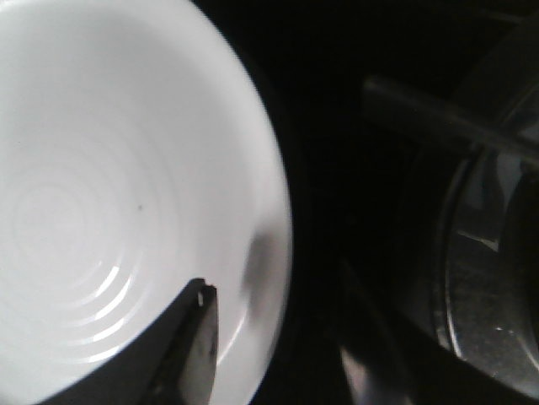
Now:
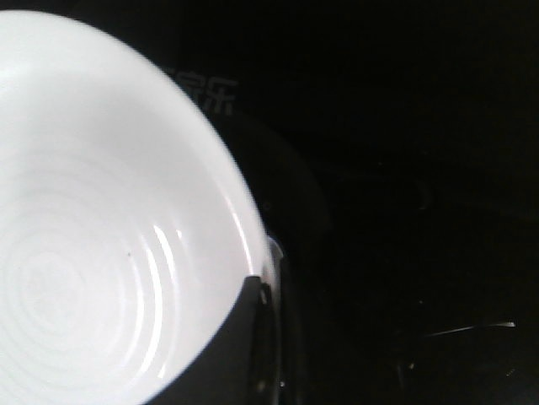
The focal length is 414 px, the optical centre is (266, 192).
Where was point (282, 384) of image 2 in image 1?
on the gripper
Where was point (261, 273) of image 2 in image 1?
moved
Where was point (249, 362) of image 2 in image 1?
on the gripper
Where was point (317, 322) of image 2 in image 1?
on the gripper
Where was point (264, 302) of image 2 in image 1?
on the gripper
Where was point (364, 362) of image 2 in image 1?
on the gripper
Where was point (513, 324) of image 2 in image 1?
out of view
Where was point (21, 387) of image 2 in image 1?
out of view
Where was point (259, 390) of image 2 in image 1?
on the gripper
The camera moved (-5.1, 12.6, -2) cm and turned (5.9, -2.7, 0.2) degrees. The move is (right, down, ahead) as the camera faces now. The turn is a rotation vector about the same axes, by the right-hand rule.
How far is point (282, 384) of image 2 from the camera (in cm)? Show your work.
Match in image 1: it moves with the camera, so can't triangulate
Depth ~ 9.8 cm
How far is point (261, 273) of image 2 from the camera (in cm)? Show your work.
Match in image 1: it moved, so can't triangulate
Depth ~ 11.3 cm
